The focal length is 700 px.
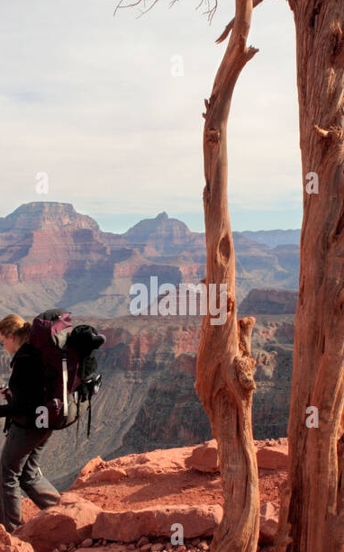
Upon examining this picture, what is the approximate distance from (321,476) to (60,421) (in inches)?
145

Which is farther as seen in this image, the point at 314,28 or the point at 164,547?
the point at 164,547

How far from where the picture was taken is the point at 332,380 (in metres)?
3.53

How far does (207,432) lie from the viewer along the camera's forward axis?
57.4m

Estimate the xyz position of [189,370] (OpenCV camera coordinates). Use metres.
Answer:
(1.54, 8.35, 60.84)

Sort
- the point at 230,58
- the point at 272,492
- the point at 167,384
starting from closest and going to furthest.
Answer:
the point at 230,58 < the point at 272,492 < the point at 167,384

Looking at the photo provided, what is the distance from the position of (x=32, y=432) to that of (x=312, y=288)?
13.8 feet

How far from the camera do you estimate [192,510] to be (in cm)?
682

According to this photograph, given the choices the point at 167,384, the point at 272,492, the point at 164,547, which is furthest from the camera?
the point at 167,384

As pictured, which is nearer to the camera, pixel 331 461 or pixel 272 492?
pixel 331 461

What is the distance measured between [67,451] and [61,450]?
50.1 inches

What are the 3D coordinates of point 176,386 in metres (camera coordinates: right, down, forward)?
(0.35, 9.63, 59.88)

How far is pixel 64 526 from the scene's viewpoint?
22.8ft

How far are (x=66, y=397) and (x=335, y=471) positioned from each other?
3.53 m

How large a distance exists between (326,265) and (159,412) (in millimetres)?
56735

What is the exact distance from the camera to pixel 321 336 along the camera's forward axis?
3602mm

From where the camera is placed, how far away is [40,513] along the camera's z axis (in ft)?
23.2

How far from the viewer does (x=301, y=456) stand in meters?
3.65

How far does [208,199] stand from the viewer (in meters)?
3.44

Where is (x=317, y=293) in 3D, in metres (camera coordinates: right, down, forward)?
(0.75, 0.09, 3.61)

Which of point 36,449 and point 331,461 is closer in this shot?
point 331,461

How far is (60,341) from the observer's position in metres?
6.60

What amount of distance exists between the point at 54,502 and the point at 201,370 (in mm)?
4902
